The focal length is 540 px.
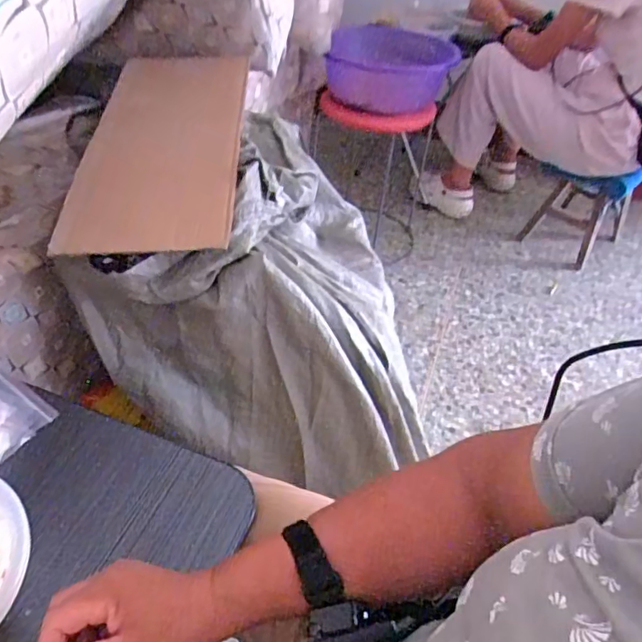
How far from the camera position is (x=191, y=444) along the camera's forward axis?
742 mm

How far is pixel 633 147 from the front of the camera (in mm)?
1451

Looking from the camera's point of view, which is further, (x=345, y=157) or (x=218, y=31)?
(x=345, y=157)

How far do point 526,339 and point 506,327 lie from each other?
0.192 ft

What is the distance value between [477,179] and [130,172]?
1.631 meters

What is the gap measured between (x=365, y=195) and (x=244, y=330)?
1439mm

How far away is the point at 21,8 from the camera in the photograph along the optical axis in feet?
1.281

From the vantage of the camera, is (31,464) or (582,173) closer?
(31,464)

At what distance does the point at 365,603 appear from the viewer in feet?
1.254

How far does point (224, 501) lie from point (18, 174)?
63.5 centimetres

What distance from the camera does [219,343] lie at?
674 millimetres

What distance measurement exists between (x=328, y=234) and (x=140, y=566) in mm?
677

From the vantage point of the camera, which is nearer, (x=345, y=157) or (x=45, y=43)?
(x=45, y=43)

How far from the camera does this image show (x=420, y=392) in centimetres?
128.7

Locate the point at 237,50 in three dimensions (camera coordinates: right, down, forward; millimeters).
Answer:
(-147, -473, 943)

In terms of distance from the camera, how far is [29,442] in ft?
1.702

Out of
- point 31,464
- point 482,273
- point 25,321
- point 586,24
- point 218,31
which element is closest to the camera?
point 31,464

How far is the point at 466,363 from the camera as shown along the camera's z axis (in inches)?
54.41

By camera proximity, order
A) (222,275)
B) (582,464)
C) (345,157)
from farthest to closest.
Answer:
(345,157)
(222,275)
(582,464)

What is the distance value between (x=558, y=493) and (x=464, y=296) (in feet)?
4.386

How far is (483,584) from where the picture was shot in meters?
0.281

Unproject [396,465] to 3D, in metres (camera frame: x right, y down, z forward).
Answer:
(0.103, 0.200, 0.761)

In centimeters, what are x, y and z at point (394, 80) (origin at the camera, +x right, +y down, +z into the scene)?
(18.5, -61.4, 140.7)
